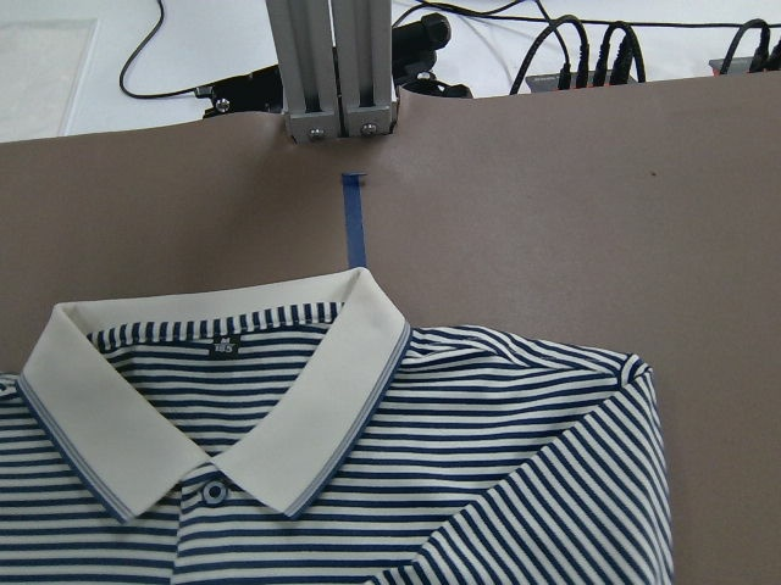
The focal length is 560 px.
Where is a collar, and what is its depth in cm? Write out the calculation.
Position in the image: (128, 453)
Endpoints: (43, 426), (386, 385)
Size in the image = √((386 - 43)² + (426 - 385)²) = 345 px
True size ≈ 16.3 cm
Distance from the camera = focal length · true size / size in the image = 560 · 16.3 / 345 = 26.5 cm
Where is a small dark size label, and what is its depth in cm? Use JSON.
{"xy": [223, 347], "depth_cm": 28.5}
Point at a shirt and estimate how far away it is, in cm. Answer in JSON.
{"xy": [272, 433], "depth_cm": 26.6}
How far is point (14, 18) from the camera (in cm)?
58.1
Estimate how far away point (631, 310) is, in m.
0.304
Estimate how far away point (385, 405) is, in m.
0.276
